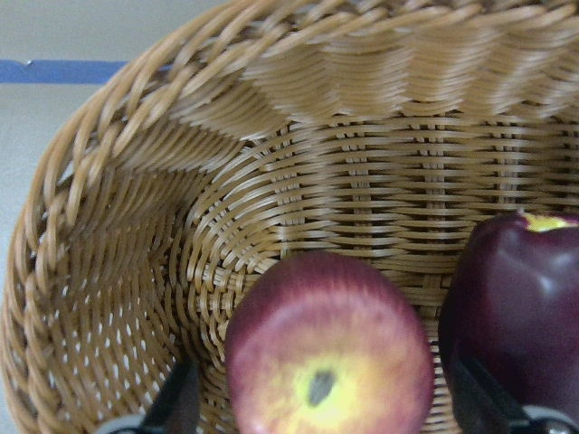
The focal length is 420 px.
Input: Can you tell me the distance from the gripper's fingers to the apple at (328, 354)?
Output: 0.037 meters
